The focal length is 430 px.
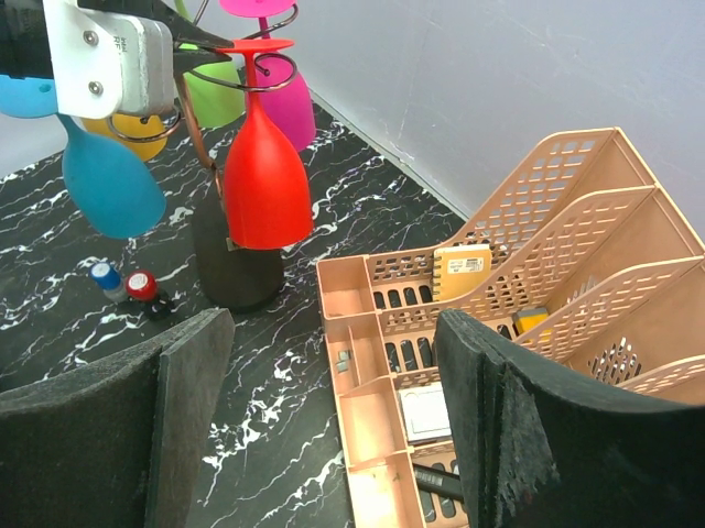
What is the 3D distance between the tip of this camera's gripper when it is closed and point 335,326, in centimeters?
39.2

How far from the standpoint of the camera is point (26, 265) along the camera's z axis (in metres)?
0.633

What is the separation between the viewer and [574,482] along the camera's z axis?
0.063 metres

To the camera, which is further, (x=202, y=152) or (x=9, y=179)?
(x=9, y=179)

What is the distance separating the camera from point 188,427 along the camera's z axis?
11.1cm

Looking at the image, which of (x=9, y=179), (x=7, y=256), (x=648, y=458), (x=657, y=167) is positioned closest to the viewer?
(x=648, y=458)

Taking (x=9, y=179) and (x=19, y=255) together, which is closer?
(x=19, y=255)

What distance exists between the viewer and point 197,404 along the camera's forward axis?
11.7 centimetres

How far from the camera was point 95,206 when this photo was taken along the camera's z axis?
419 millimetres

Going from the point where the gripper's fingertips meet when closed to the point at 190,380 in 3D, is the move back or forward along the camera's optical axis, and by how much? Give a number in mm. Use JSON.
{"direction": "back", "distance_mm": 38}

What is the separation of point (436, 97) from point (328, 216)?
25.0cm

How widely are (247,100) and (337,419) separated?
38.3 centimetres

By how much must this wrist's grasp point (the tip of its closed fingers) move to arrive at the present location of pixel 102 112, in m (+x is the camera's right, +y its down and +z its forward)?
(-0.106, -0.088, 0.046)

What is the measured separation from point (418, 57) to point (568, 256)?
374mm

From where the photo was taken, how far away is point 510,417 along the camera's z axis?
0.277 ft

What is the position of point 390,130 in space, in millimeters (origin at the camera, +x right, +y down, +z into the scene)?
(67, -249, 782)

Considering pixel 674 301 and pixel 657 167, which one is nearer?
pixel 674 301

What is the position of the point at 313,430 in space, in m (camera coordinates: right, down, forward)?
(-0.049, 0.201, 0.535)

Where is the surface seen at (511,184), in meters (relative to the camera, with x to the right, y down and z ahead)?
(0.180, -0.095, 0.490)

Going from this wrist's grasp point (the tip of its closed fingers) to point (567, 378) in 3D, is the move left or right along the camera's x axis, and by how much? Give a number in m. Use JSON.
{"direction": "right", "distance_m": 0.050}

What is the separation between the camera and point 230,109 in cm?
53.6

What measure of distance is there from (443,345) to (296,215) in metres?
0.281

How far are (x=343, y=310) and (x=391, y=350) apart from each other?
8.8 cm

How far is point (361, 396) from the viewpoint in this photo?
53.3cm

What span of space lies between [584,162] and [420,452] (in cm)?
37.3

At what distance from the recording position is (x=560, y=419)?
0.216ft

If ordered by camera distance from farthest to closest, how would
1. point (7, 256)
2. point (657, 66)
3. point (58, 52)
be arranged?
point (7, 256) → point (657, 66) → point (58, 52)
